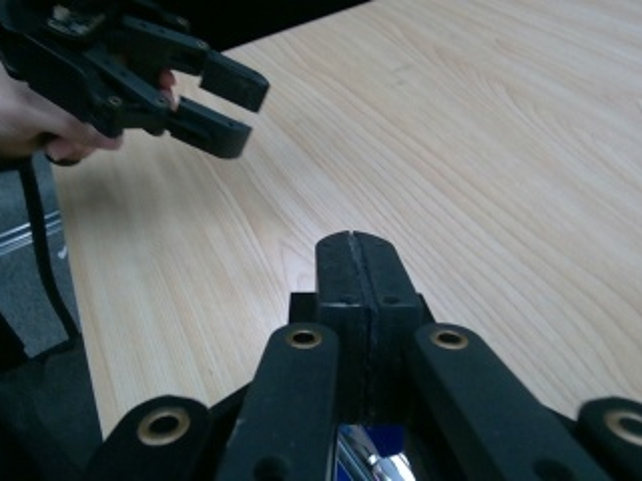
### Depth to the point at (444,213), please.
11.1 inches

### Give me the depth of the point at (57,149).
10.3 inches

### What distance separates the point at (476,281) from the camera?
9.7 inches

### Work out whether the point at (416,29) or the point at (392,153) is the more distant one.
the point at (416,29)

### is the camera less than 7 inches away from the point at (462,189)
(yes/no)
no

### Give me the direct distance from the point at (416,29) to the point at (117,285).
15.0 inches

